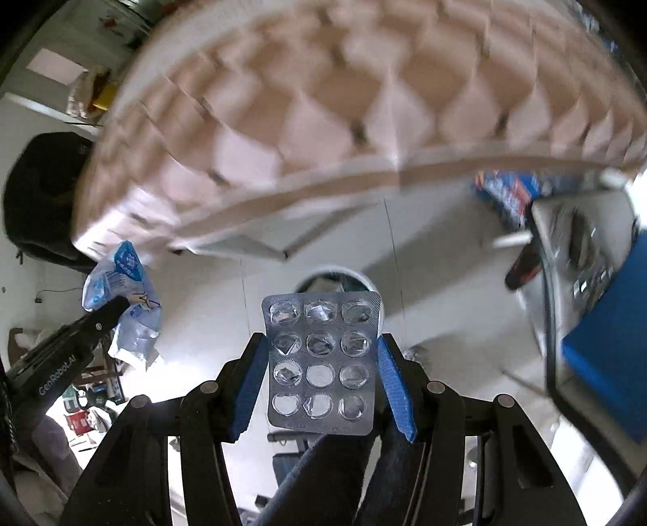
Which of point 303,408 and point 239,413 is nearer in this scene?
point 239,413

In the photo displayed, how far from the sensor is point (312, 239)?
0.90 m

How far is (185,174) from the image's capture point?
0.568 ft

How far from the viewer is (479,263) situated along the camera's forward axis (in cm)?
73.3

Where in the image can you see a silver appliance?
(574, 242)

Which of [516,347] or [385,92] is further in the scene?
[516,347]

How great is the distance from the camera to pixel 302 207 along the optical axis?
25.3cm

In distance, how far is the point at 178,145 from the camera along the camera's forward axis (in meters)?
0.16

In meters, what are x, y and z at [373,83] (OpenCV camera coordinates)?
(0.032, -0.122, 0.122)

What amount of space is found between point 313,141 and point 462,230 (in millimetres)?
770

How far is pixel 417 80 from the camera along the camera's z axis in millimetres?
114

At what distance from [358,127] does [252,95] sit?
81 millimetres

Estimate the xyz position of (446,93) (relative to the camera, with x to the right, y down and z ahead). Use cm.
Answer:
(8.2, -12.0, 11.7)

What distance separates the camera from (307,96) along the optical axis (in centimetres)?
13.2

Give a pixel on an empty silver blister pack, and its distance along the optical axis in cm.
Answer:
[321,360], 13.1 cm

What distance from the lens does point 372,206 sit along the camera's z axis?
2.773ft

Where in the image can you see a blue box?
(610, 336)

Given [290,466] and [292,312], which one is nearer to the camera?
[292,312]

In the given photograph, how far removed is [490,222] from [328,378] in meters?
0.88
